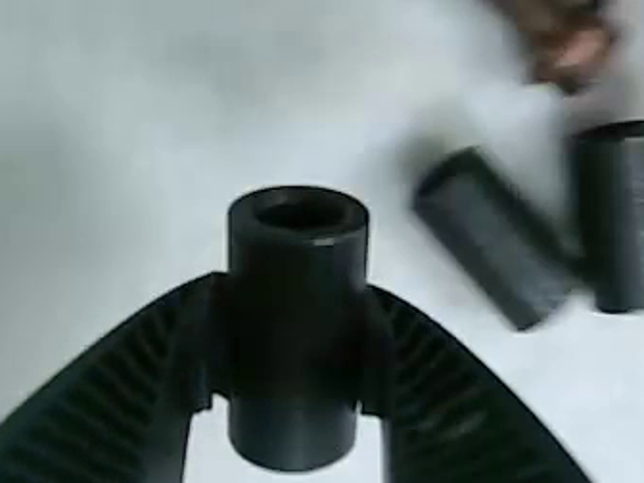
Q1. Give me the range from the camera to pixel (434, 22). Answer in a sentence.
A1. From the viewpoint of this photo, pixel (434, 22) is 6.5 inches away.

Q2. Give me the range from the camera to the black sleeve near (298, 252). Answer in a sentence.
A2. From the viewpoint of this photo, the black sleeve near (298, 252) is 4.5 inches away.

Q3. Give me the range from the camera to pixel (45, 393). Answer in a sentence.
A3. From the viewpoint of this photo, pixel (45, 393) is 4.0 inches away.

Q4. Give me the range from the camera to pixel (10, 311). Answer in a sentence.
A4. From the viewpoint of this photo, pixel (10, 311) is 6.9 inches away.

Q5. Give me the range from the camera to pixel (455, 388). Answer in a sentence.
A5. From the viewpoint of this photo, pixel (455, 388) is 4.2 inches away.

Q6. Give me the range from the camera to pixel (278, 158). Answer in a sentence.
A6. From the viewpoint of this photo, pixel (278, 158) is 6.7 inches away.

